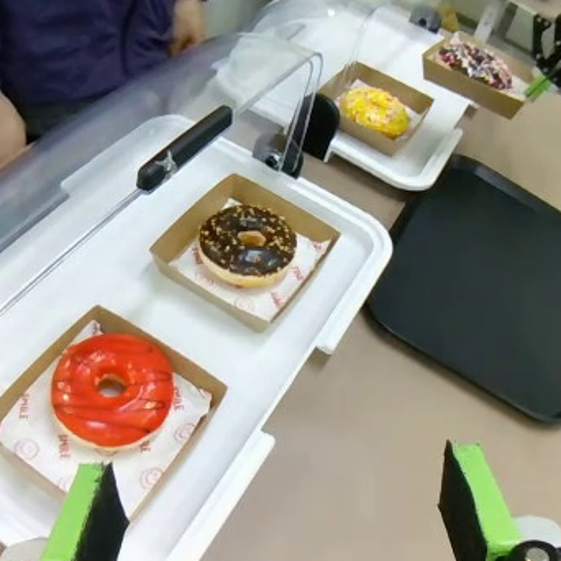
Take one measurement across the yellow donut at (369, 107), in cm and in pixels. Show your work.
Physical size ≈ 9.3 cm
Edges: (344, 94), (407, 125)
Apparent size = √((407 - 344)² + (125 - 94)²) = 70 px
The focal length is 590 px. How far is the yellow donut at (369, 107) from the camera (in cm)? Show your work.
Depth = focal length · physical size / apparent size = 590 · 9.3 / 70 = 78.4 cm
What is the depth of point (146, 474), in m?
0.424
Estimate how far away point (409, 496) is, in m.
0.457
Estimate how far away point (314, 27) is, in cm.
62.6
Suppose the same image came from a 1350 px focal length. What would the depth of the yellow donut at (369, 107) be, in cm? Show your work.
Depth = focal length · physical size / apparent size = 1350 · 9.3 / 70 = 179.4 cm
